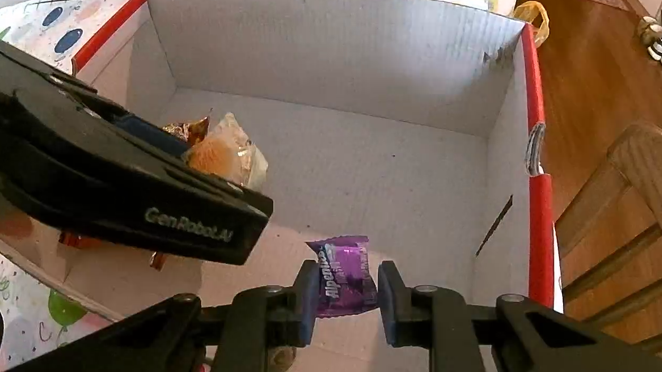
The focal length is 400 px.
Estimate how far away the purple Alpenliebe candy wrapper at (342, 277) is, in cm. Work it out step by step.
Physical span ≈ 3.0 cm
Endpoints: (337, 236), (348, 315)
Apparent span = √((348 - 337)² + (315 - 236)²) = 80 px
Depth = focal length × physical span / apparent span = 400 × 3.0 / 80 = 15.0 cm
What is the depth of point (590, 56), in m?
1.552
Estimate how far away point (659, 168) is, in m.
0.274
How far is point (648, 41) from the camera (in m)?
1.570
